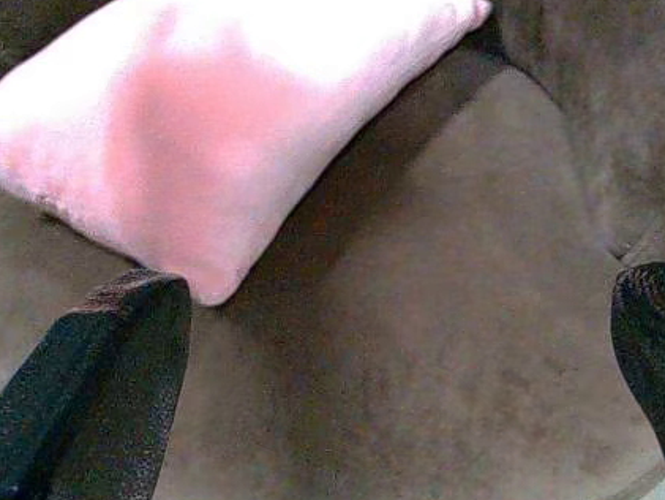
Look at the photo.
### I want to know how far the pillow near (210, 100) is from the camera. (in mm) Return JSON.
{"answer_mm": 457}

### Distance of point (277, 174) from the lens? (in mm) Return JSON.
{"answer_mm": 460}

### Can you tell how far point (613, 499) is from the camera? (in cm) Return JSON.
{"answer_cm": 41.8}

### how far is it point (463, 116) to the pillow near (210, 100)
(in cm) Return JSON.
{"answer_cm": 22.6}

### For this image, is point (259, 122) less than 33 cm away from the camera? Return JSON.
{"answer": false}

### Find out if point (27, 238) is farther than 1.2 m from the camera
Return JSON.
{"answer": false}

